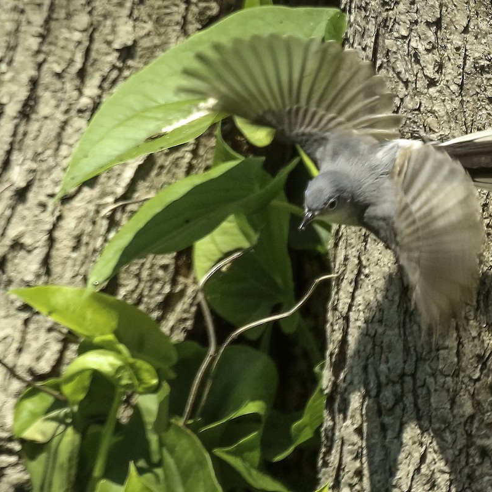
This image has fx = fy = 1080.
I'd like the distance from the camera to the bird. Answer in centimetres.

40.9 cm

